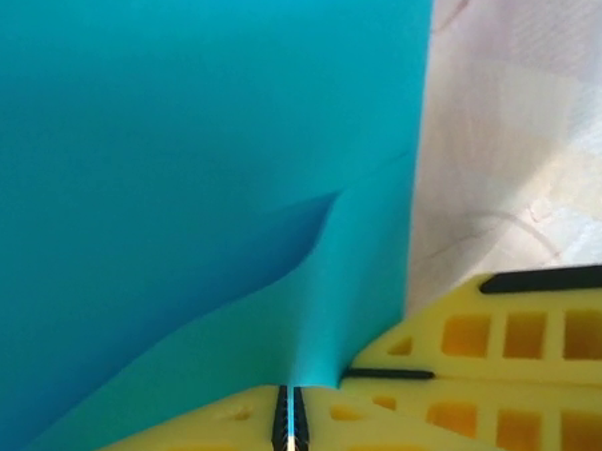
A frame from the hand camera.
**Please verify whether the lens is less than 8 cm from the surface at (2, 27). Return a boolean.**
True

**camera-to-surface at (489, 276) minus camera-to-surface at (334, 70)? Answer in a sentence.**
Depth difference is 4.4 cm.

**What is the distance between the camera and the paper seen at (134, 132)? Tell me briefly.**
About 5.6 cm from the camera.

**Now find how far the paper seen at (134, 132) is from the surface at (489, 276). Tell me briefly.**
Approximately 9.0 cm.

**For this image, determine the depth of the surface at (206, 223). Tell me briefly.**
Somewhere near 6.9 cm.

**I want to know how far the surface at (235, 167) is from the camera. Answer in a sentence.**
The surface at (235, 167) sits about 6.9 cm away.

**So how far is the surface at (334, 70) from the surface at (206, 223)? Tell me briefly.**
2.9 cm

